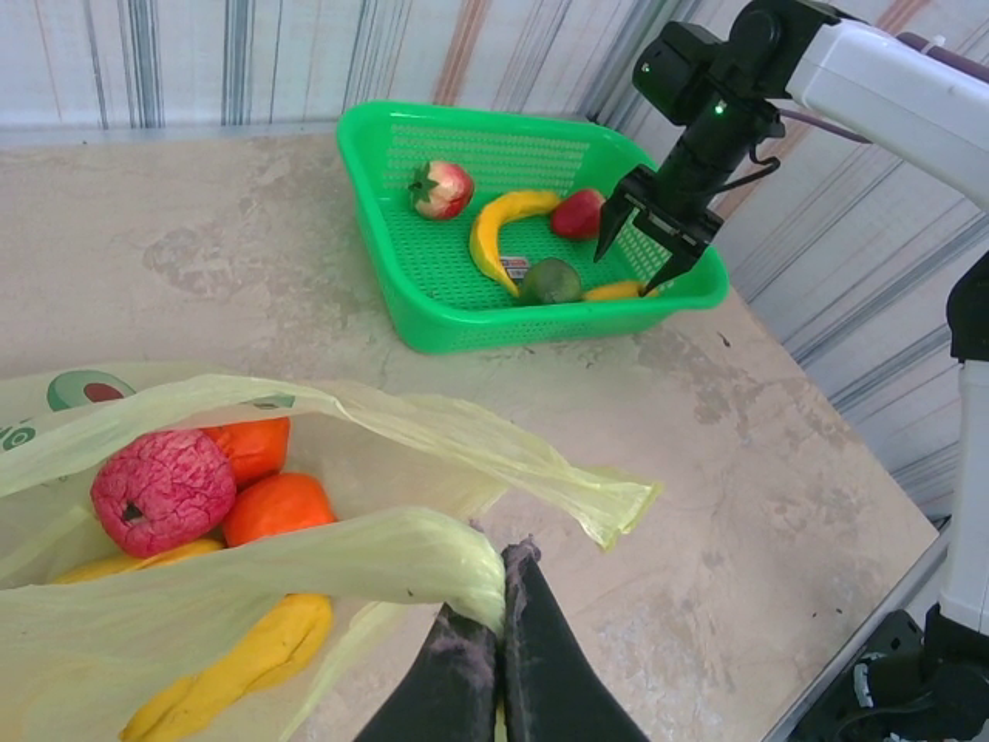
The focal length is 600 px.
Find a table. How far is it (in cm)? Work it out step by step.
Pixel: (694, 464)
Edge pixels: (36, 148), (866, 614)
Span in the image = sqrt((866 - 36)^2 + (614 - 148)^2) = 952 px
Real span ≈ 86.4 cm
Distance = focal length * real span / span in the image = 600 * 86.4 / 952 = 54.5 cm
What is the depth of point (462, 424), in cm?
29.4
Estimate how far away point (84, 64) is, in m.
0.524
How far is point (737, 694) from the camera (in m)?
0.471
